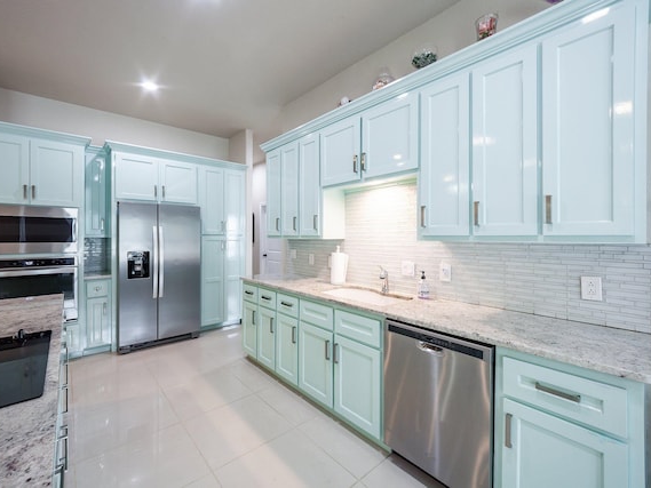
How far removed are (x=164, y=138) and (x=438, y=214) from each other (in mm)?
4225

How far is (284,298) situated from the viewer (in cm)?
257

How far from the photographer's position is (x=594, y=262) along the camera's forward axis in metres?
1.57

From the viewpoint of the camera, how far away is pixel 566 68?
4.60 ft

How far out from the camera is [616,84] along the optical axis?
129 centimetres

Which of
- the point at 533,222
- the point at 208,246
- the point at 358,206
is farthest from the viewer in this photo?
the point at 208,246

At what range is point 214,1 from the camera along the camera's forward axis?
2.12 metres

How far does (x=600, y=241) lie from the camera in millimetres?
1346

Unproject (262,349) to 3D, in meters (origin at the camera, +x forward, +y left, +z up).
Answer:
(2.88, 0.62, -1.02)

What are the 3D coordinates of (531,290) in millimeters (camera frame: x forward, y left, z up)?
(1762, -1168, -268)

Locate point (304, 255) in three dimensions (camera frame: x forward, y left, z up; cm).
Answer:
(338, 24, -13)

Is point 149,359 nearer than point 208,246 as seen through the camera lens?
Yes

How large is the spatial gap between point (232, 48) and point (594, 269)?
10.1ft

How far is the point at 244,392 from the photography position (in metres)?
2.57

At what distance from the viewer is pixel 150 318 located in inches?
137

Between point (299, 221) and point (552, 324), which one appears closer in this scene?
point (552, 324)

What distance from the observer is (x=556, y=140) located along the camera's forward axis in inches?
56.2

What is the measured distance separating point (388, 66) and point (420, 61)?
0.66 meters

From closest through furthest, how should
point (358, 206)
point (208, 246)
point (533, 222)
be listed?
point (533, 222)
point (358, 206)
point (208, 246)

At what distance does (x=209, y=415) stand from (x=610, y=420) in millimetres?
2305

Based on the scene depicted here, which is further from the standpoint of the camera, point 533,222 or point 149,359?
point 149,359

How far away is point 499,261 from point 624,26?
1178 millimetres

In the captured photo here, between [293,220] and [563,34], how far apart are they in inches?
88.0
